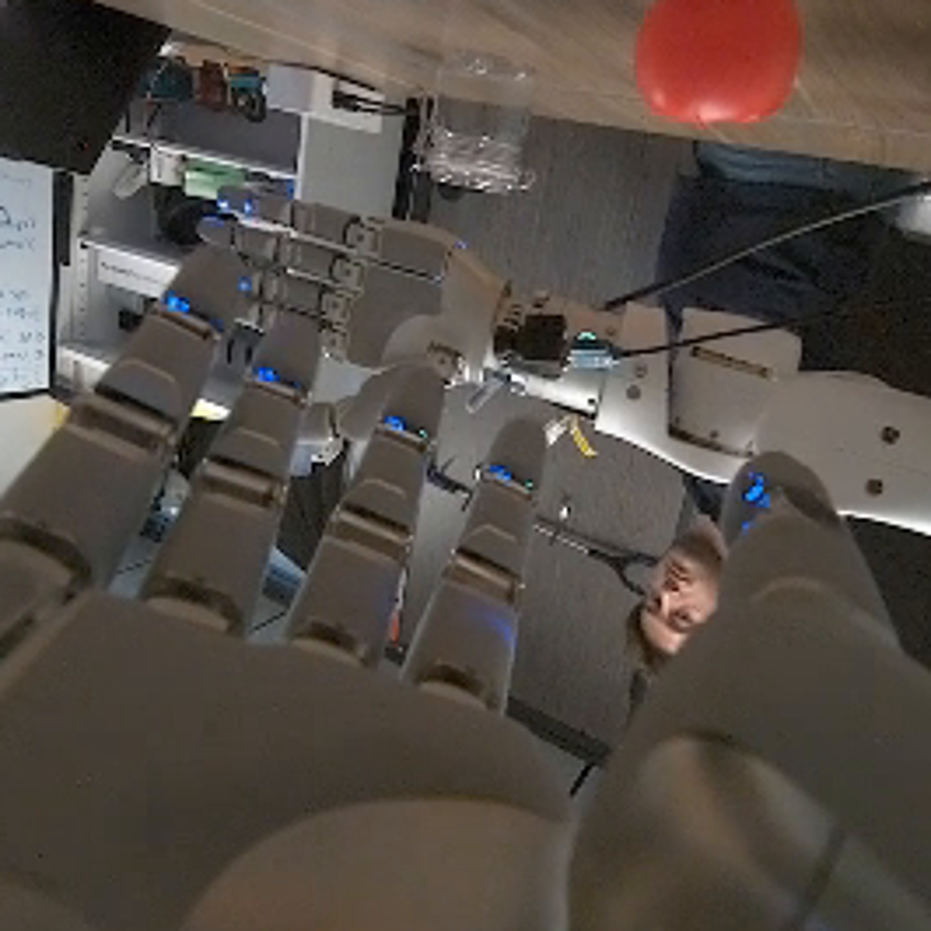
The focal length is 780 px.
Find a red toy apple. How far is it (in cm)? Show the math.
Location: (715, 36)
Opposite edges: (635, 45), (803, 45)
Span in pixels = 803 - 635 = 168 px
Real span ≈ 6.1 cm
Distance from the camera = focal length · real span / span in pixels = 780 · 6.1 / 168 = 28.3 cm
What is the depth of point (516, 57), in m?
0.579
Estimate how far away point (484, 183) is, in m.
0.622
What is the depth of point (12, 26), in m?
0.935
